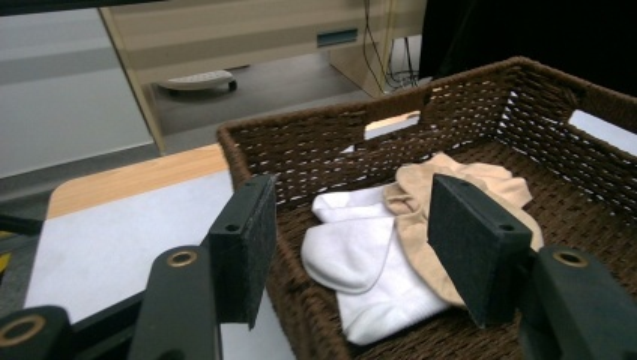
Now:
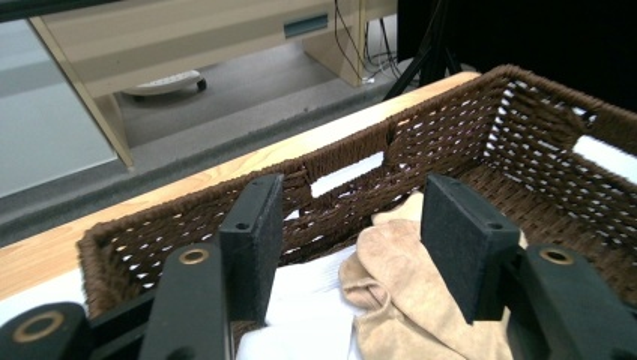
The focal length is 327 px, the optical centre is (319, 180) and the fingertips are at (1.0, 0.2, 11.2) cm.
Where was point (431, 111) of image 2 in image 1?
[459, 84]
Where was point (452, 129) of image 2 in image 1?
[474, 103]
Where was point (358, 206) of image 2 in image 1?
[395, 154]
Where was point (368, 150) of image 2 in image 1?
[410, 106]
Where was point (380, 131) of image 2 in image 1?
[420, 92]
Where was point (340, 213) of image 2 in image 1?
[382, 156]
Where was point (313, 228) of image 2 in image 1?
[362, 163]
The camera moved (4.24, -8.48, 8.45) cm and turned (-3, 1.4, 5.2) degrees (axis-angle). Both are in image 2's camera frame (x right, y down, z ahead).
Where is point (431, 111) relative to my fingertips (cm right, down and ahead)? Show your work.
In image 1: (459, 84)
Lens distortion: small
Without the rotation = (459, 84) rotated by (3, -1.4, -5.2) degrees = (442, 54)
Parallax in y = 54 - 111 = -57 px
Pixels from centre = 54 - 180 = -126 px
Depth = (focal length * move down - pixels from centre * move ahead) / parallax = (327 * (-8.48) - (-126) * 8.45) / (-57) = (-2772.96 - (-1064.7)) / (-57) = -1708.26 / (-57) = 30.0 cm
Right of the camera = (x - centre x) * depth / focal length = (431 - 319) * 30.0 / 327 = 10.3 cm
Down from the camera = (y - centre y) * depth / focal length = (111 - 180) * 30.0 / 327 = -6.3 cm
From the fingertips = (right, down, depth) - fingertips = (10.3, -6.3, 30.0) - (1.0, 0.2, 11.2) = (9.3, -6.5, 18.8) cm
Between the fingers? no
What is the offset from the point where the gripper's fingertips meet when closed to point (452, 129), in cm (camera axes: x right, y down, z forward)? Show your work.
In image 1: (474, 103)
Lens distortion: small
Without the rotation = (474, 103) rotated by (3, -1.4, -5.2) degrees = (458, 72)
Parallax in y = 72 - 129 = -57 px
Pixels from centre = 72 - 180 = -108 px
Depth = (focal length * move down - pixels from centre * move ahead) / parallax = (327 * (-8.48) - (-108) * 8.45) / (-57) = (-2772.96 - (-912.6)) / (-57) = -1860.36 / (-57) = 32.6 cm
Right of the camera = (x - centre x) * depth / focal length = (452 - 319) * 32.6 / 327 = 13.3 cm
Down from the camera = (y - centre y) * depth / focal length = (129 - 180) * 32.6 / 327 = -5.1 cm
From the fingertips = (right, down, depth) - fingertips = (13.3, -5.1, 32.6) - (1.0, 0.2, 11.2) = (12.3, -5.3, 21.4) cm
Between the fingers? no
